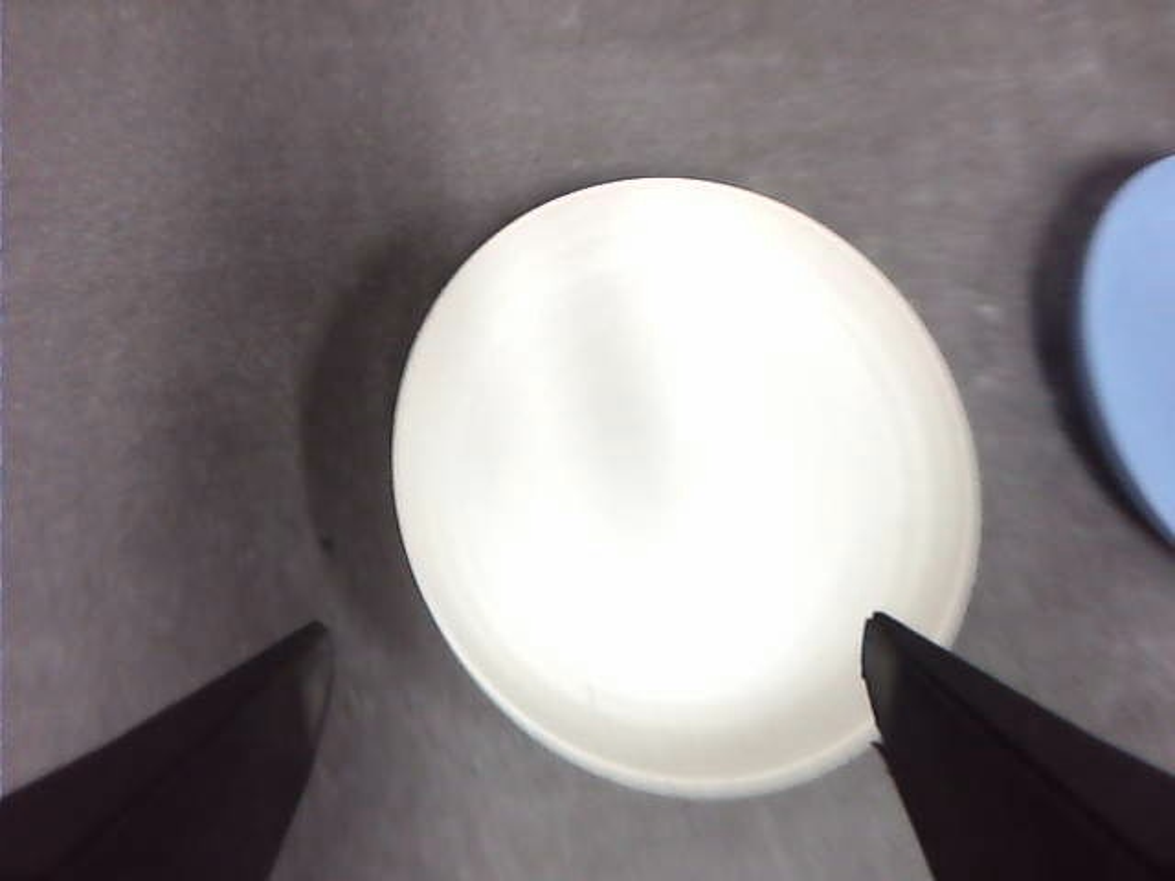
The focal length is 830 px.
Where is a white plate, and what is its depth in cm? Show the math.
Position in the image: (680, 476)
Opposite edges: (504, 712), (861, 255)
Apparent size = sqrt((861 - 504)**2 + (712 - 255)**2) = 580 px
Physical size ~ 20.7 cm
Distance from the camera = focal length * physical size / apparent size = 830 * 20.7 / 580 = 29.6 cm
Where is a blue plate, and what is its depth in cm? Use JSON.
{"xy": [1139, 349], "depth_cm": 35.5}
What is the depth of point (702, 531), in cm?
29.5
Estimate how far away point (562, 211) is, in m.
0.286
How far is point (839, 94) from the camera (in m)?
0.355
